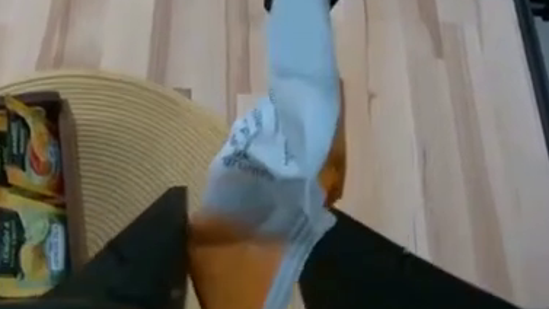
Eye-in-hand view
Query: Relative to the camera, is the brown compartment tray at (67,139) nearer than the point at (316,42)?
1) Yes
2) No
Result: 2
Query: The white-and-orange tea sachet at (280,139) is how far from the camera?
1) 2.6 cm
2) 7.1 cm
3) 1.6 cm
4) 4.3 cm
Result: 2
Query: The brown compartment tray at (67,139) is how far from the white-and-orange tea sachet at (280,139)?
1) 9.1 cm
2) 33.0 cm
3) 17.3 cm
Result: 2
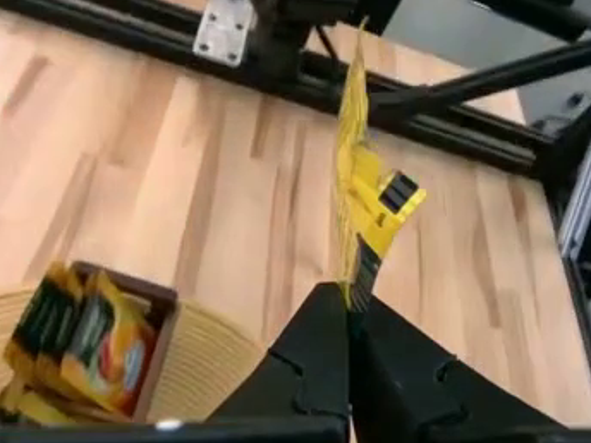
Query: Relative to the camera, is the point at (557,67) nearer than the point at (337,306)?
1) No
2) Yes
Result: 1
Query: The point at (411,81) is how far from the camera?
1) 142.7 cm
2) 69.9 cm
3) 16.8 cm
4) 34.3 cm
Result: 2
Query: The point at (411,81) is how far from the point at (298,30)?
1) 29.4 cm
2) 20.7 cm
3) 14.6 cm
4) 10.3 cm
Result: 2
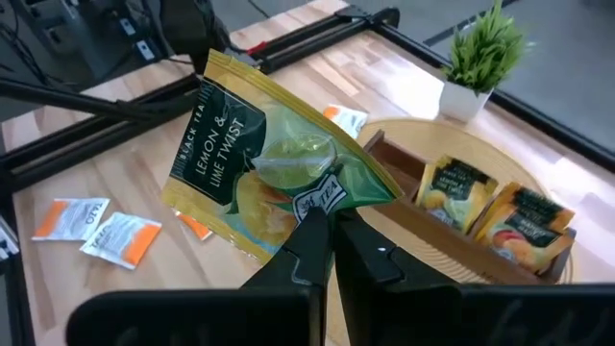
Query: Relative to the camera, is the point at (208,220) nearer than the point at (147,169)?
1) No
2) Yes
Result: 2
Query: The green-and-yellow tea packet at (271,167) is how far from the camera?
1) 18.6 cm
2) 11.2 cm
Result: 2
Query: The point at (233,251) is how far from the green-and-yellow tea packet at (271,167)?
1) 7.5 cm
2) 12.1 cm
3) 31.4 cm
4) 19.5 cm
Result: 3
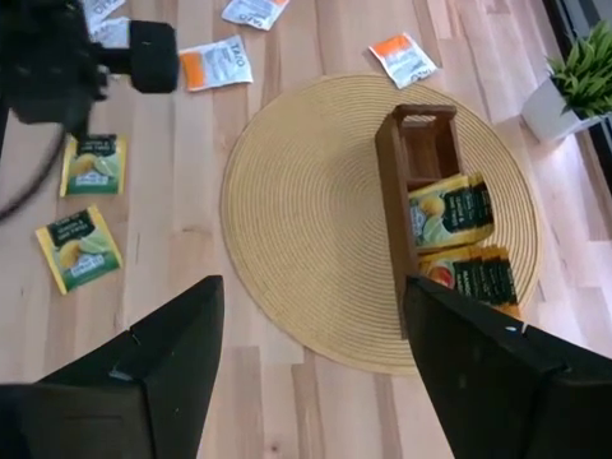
Query: Relative to the camera, is the point at (46,111) nearer than the point at (226,399)?
1) Yes
2) No
Result: 1
Query: The brown compartment tray at (402,230) is how far from the camera?
1) 43.7 cm
2) 12.1 cm
3) 22.9 cm
4) 83.1 cm
Result: 1
Query: The point at (7,313) is how far from the brown compartment tray at (402,230)?
1) 24.3 cm
2) 39.9 cm
Result: 2
